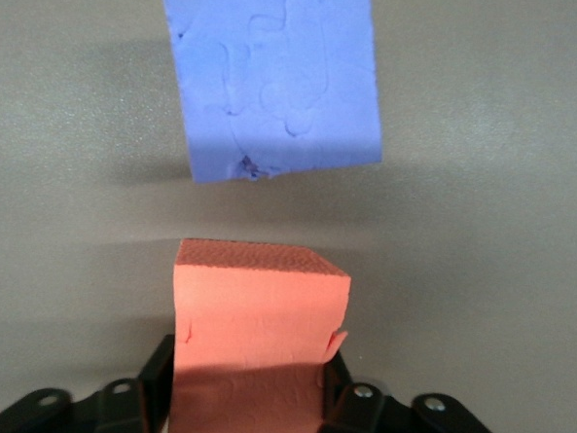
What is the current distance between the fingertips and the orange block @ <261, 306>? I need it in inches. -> 2.1
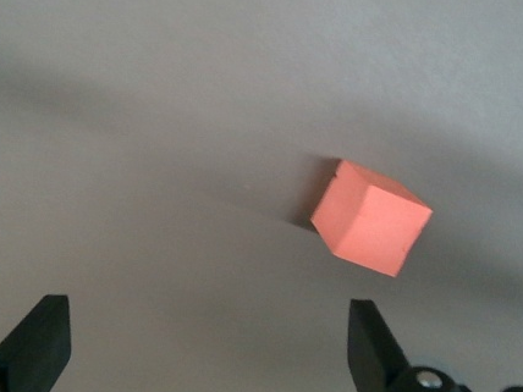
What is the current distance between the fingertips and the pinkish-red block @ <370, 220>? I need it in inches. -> 8.5
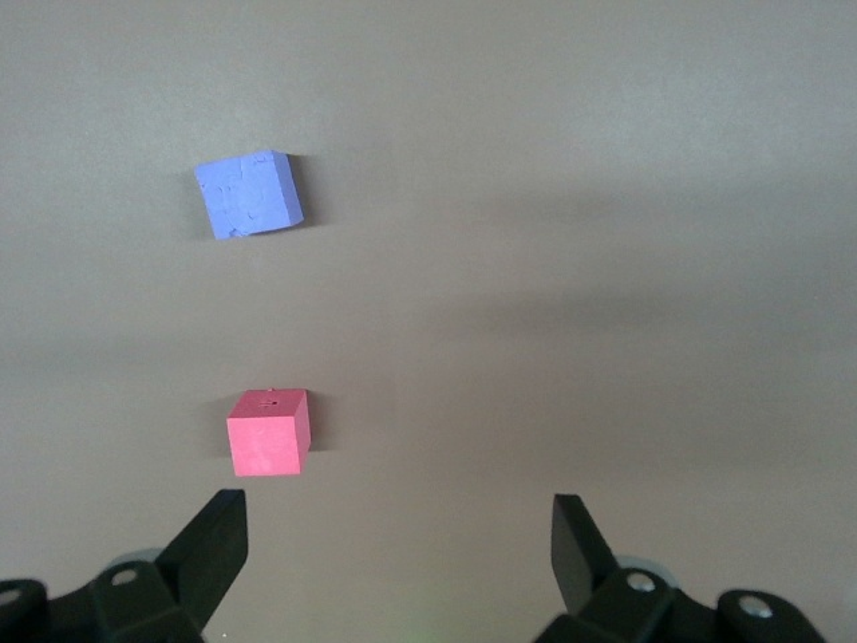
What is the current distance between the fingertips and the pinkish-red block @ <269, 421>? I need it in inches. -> 12.8
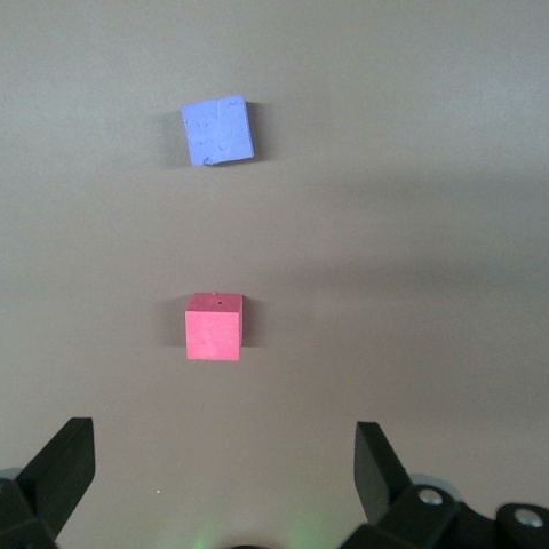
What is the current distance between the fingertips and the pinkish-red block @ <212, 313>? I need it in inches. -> 13.0
